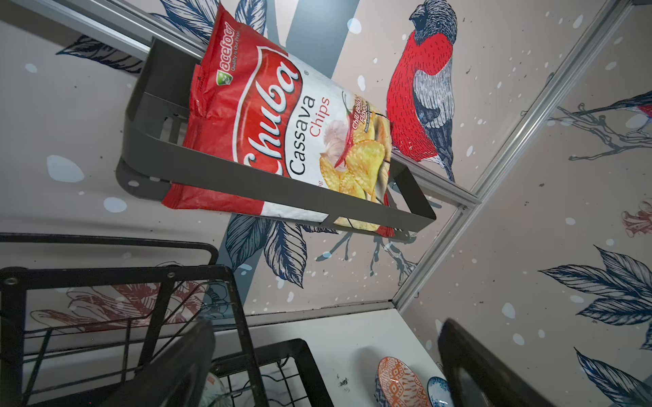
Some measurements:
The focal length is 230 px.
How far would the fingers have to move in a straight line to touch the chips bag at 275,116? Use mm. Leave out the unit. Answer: 198
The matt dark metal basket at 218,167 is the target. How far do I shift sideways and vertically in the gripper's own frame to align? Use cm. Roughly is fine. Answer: 8 to the left; 3 up
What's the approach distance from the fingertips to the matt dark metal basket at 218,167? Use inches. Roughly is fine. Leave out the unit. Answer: 4
